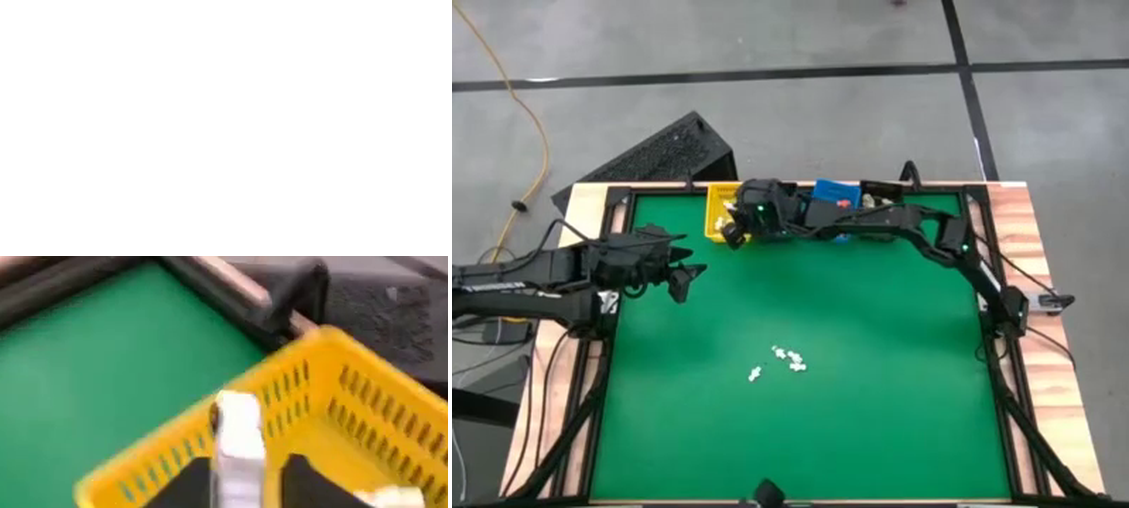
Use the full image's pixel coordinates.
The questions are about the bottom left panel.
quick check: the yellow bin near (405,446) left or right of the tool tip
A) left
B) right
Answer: B) right
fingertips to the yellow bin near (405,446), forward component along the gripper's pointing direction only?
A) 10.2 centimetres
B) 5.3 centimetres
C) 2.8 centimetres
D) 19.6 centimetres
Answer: A) 10.2 centimetres
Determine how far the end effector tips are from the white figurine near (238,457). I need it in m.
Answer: 0.014 metres.
